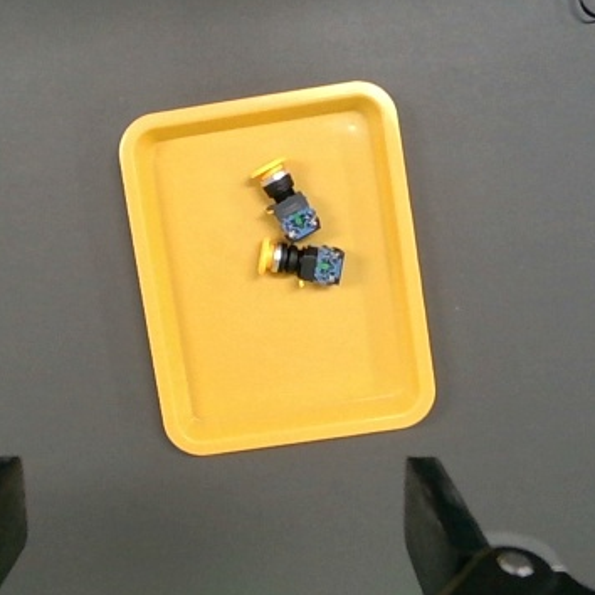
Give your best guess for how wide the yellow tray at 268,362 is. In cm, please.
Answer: 26.6 centimetres
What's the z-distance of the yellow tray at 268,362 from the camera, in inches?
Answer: 25.9 inches
